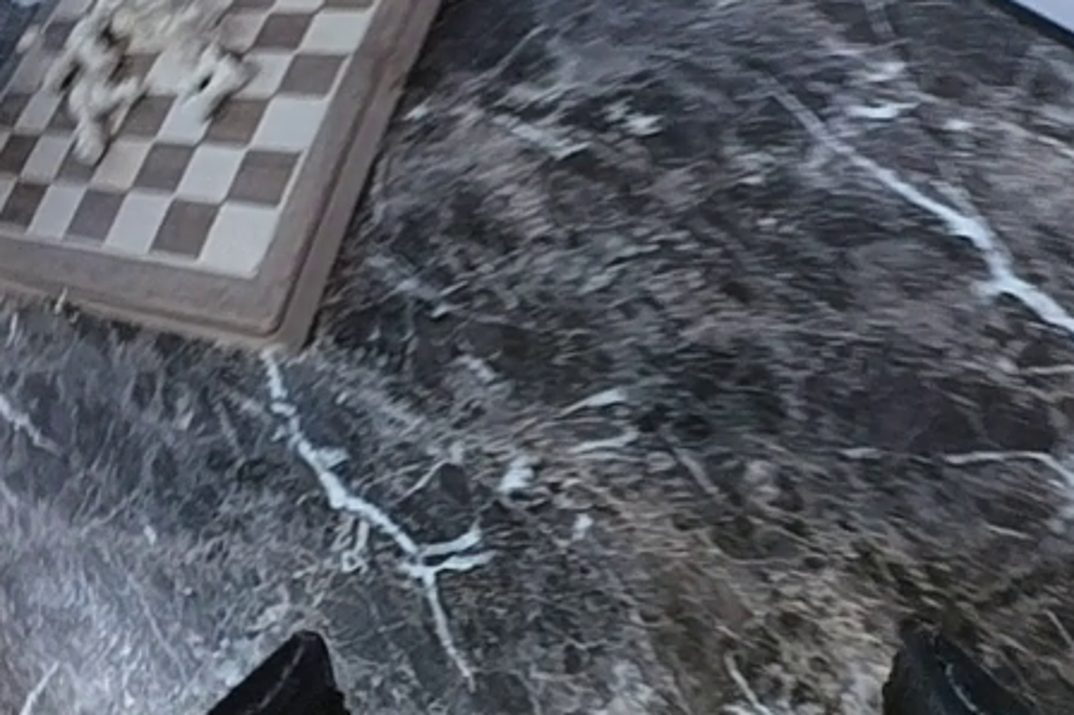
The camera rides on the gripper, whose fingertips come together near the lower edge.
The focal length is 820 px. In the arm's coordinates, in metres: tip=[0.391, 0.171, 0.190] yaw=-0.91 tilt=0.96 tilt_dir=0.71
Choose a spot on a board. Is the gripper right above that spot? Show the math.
Board: at (200, 229)
Going straight down, the gripper lands at: (661, 687)
Offset right in the image ≈ -0.195 m
Offset up in the image ≈ 0.177 m
Image right, in the arm's axes = (cos(yaw), sin(yaw)) = (cos(-0.91), sin(-0.91)) = (0.614, -0.790)
Image up, in the arm's axes = (-sin(yaw), cos(yaw)) = (0.790, 0.614)
Move = offset right · image right + offset up · image up = -0.195 · (0.614, -0.790) + 0.177 · (0.790, 0.614) = (0.020, 0.263) m
Target = tip + move = (0.391, 0.171) + (0.020, 0.263) = (0.411, 0.434) m
Length of the move = √(0.020² + 0.263²) = 0.264 m
Lined up (within 0.02 m)? 0.264 ≥ 0.02, so no
